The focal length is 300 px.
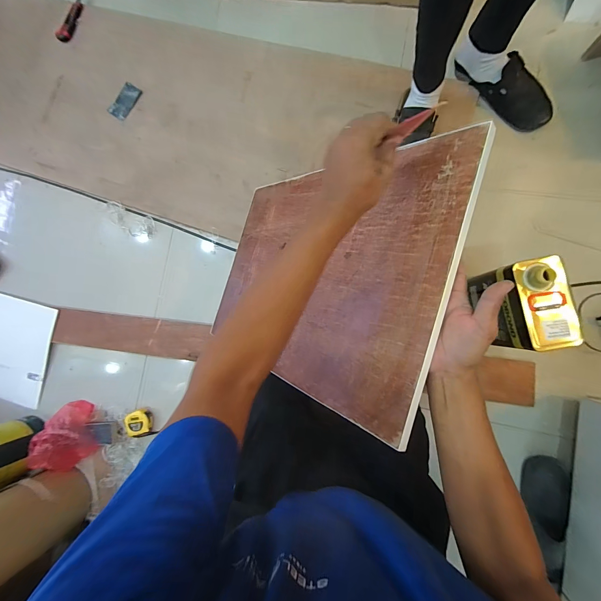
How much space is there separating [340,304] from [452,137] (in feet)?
0.954

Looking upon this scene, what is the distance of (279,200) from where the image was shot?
0.742 metres

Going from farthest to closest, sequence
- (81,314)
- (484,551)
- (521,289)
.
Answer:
(81,314)
(521,289)
(484,551)

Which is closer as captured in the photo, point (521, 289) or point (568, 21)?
point (521, 289)

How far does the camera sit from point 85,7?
994 mm

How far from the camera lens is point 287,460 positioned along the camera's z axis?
21.92 inches

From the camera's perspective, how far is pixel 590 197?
77.8 cm

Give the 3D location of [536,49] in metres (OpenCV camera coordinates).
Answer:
(0.631, -0.670, 0.799)

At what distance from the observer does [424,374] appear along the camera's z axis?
0.378 metres

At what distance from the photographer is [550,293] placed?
1.750ft

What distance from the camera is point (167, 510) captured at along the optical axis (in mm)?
218

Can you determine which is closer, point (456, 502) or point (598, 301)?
point (456, 502)

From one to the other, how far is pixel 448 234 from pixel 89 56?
1252 mm

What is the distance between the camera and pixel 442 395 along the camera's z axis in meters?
0.380

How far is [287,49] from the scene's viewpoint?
2.826 feet

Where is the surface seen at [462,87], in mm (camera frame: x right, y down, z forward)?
(441, -580, 814)

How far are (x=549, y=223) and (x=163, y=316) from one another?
1119 mm

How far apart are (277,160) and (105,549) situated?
892 millimetres

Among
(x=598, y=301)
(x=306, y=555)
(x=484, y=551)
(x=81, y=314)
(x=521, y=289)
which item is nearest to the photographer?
(x=306, y=555)

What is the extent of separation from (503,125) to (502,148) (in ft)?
0.183

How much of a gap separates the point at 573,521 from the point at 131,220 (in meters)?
1.379

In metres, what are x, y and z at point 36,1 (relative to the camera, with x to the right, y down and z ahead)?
(-0.861, -0.974, 0.976)

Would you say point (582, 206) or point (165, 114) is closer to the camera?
point (582, 206)
